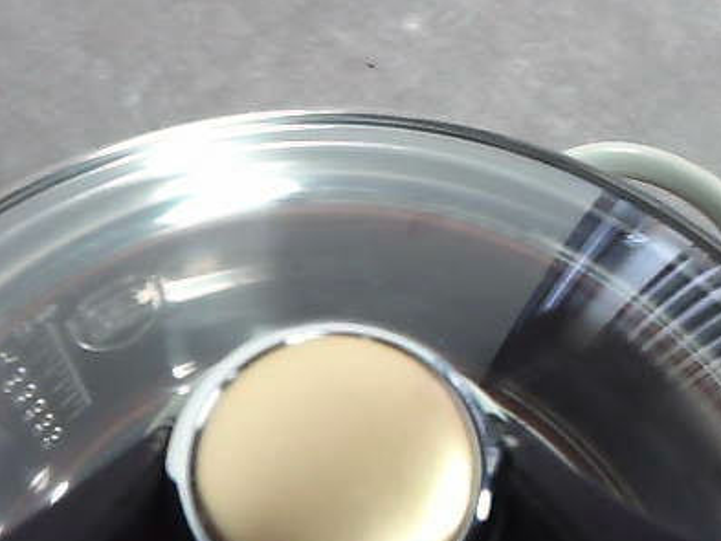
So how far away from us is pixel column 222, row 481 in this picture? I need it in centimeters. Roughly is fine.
10 cm
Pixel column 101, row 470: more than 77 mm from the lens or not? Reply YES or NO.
YES
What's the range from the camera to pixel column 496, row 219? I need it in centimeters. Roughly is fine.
19 cm
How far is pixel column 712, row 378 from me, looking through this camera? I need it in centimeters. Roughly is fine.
17 cm
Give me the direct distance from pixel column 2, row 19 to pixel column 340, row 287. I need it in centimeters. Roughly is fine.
34 cm
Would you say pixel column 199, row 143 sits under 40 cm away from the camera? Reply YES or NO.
YES
